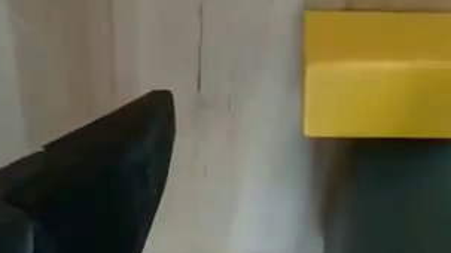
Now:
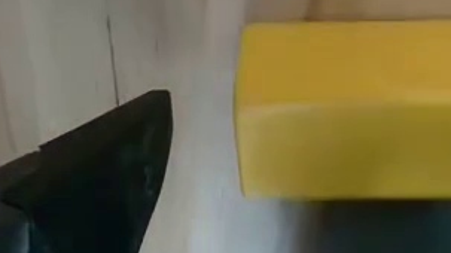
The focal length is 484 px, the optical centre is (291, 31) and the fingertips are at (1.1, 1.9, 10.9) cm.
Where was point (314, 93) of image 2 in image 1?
[358, 58]
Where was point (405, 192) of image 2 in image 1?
[417, 130]
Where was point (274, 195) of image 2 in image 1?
[326, 134]
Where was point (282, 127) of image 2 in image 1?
[332, 80]
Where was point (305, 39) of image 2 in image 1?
[348, 21]
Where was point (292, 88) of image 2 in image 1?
[343, 55]
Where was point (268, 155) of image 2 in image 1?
[325, 101]
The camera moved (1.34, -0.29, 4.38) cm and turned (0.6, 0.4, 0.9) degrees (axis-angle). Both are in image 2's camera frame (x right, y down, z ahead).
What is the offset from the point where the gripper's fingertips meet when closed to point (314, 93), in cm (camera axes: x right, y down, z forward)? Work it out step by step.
In image 1: (358, 58)
Lens distortion: small
Corrected for the turn = (358, 58) rotated by (-0.6, -0.4, -0.9) degrees = (355, 62)
Disparity in x = 355 - 314 = 41 px
Pixels from centre = 355 - 291 = 64 px
Depth = (focal length * move right - pixels from centre * move ahead) / disparity = (484 * 1.34 - 64 * 4.38) / 41 = (648.56 - 280.32) / 41 = 368.24 / 41 = 9.0 cm
Right of the camera = (x - centre x) * depth / focal length = (314 - 291) * 9.0 / 484 = 0.4 cm
Down from the camera = (y - centre y) * depth / focal length = (93 - 31) * 9.0 / 484 = 1.2 cm
Offset = (right, down, depth) - fingertips = (0.4, 1.2, 9.0) - (1.1, 1.9, 10.9) = (-0.7, -0.7, -1.9) cm
Between the fingers? maybe
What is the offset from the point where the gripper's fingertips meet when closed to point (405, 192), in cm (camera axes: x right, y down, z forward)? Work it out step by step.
In image 1: (417, 130)
Lens distortion: small
Corrected for the turn = (417, 130) rotated by (-0.6, -0.4, -0.9) degrees = (415, 133)
Disparity in y = 133 - 192 = -59 px
Pixels from centre = 133 - 31 = 102 px
Depth = (focal length * move down - pixels from centre * move ahead) / disparity = (484 * (-0.29) - 102 * 4.38) / (-59) = (-140.36 - 446.76) / (-59) = -587.12 / (-59) = 10.0 cm
Right of the camera = (x - centre x) * depth / focal length = (405 - 291) * 10.0 / 484 = 2.4 cm
Down from the camera = (y - centre y) * depth / focal length = (192 - 31) * 10.0 / 484 = 3.3 cm
Offset = (right, down, depth) - fingertips = (2.4, 3.3, 10.0) - (1.1, 1.9, 10.9) = (1.3, 1.4, -0.9) cm
Between the fingers? maybe
